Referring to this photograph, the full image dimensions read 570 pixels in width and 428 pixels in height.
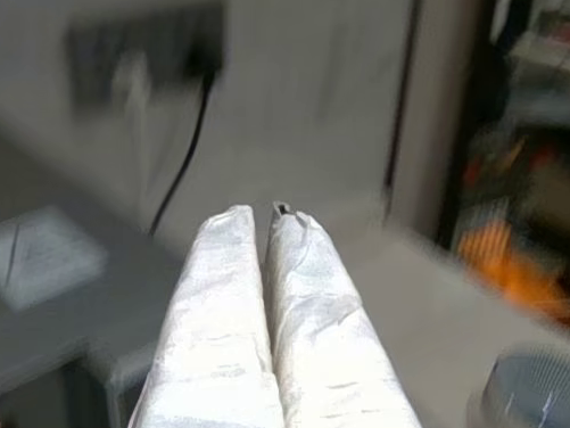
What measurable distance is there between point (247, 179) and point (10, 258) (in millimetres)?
474

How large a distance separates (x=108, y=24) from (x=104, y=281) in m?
0.343

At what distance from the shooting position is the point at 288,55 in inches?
33.21

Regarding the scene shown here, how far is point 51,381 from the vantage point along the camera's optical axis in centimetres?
34.9

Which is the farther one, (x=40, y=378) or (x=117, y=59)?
(x=117, y=59)

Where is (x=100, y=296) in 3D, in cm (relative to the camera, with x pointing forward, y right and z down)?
(39.4, -10.3, 4.6)

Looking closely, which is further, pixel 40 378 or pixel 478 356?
pixel 478 356

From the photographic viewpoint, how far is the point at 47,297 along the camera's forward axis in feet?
1.291

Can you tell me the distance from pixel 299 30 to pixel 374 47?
0.438ft

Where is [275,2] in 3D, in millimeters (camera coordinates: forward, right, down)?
(800, -14, -223)

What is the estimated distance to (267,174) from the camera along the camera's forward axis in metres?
0.902

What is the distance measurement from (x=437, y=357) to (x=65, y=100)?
46.6 cm

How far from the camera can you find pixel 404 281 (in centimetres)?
89.5

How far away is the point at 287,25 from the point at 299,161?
0.177 meters

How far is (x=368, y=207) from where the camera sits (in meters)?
1.055

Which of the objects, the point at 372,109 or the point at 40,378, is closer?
the point at 40,378

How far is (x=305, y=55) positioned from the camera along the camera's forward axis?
860mm

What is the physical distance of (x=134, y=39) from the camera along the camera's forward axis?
692 millimetres

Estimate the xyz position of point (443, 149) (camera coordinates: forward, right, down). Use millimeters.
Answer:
(1183, 238, -97)

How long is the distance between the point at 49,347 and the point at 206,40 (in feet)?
1.514

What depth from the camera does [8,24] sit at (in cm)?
61.3

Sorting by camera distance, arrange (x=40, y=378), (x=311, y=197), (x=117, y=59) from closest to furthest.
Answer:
(x=40, y=378) < (x=117, y=59) < (x=311, y=197)

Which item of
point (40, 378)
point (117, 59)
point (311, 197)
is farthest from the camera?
point (311, 197)
